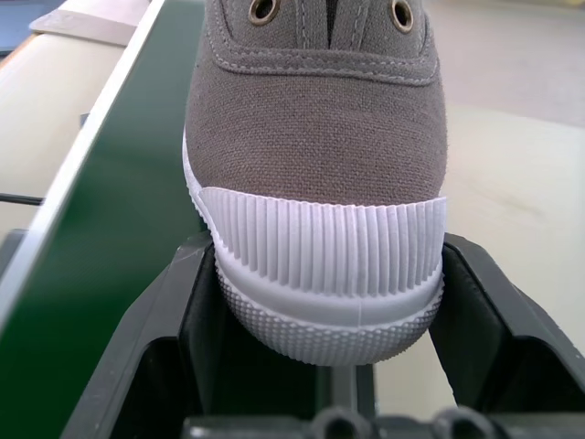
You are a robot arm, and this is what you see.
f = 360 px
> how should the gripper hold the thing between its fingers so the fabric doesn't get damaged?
gently but firmly, by the rubber sole
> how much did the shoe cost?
can't tell from the photo
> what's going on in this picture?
a black gripper is around the toe of a grey canvas shoe with a white rubber sole, above a green surface and a pale one.
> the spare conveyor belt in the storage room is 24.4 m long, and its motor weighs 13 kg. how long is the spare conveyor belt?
the spare conveyor belt is 24.4 m long.
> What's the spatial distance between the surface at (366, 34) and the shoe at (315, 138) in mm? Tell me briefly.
Looks like 25 millimetres.
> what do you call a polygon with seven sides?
a heptagon
